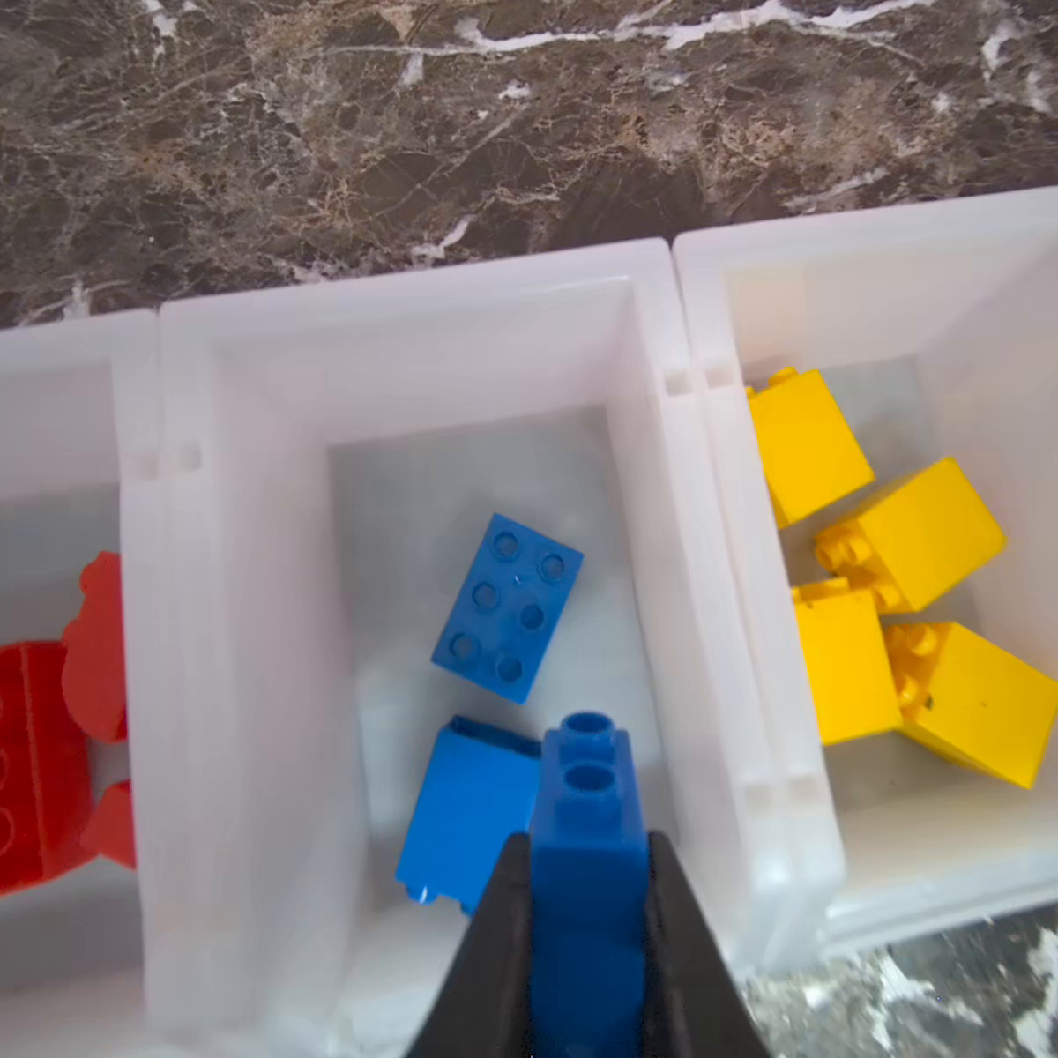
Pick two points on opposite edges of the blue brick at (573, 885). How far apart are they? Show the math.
True size ≈ 1.5 cm
Opposite edges: (532, 885), (647, 885)
Apparent size = 647 − 532 = 115 px
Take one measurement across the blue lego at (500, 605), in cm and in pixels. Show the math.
True size ≈ 3.0 cm
Opposite edges: (461, 588), (553, 628)
Apparent size = √((553 − 461)² + (628 − 588)²) = 100 px
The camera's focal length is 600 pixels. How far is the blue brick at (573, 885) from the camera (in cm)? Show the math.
Distance = focal length × true size ÷ apparent size = 600 × 1.5 ÷ 115 = 7.8 cm
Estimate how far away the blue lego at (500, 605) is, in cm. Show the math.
Distance = focal length × true size ÷ apparent size = 600 × 3.0 ÷ 100 = 18.0 cm
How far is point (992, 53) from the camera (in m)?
0.256
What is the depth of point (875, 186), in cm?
24.3
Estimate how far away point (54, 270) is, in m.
0.219
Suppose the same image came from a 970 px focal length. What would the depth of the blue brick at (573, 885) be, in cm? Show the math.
Distance = focal length × true size ÷ apparent size = 970 × 1.5 ÷ 115 = 12.7 cm
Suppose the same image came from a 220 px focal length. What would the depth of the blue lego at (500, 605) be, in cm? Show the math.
Distance = focal length × true size ÷ apparent size = 220 × 3.0 ÷ 100 = 6.6 cm
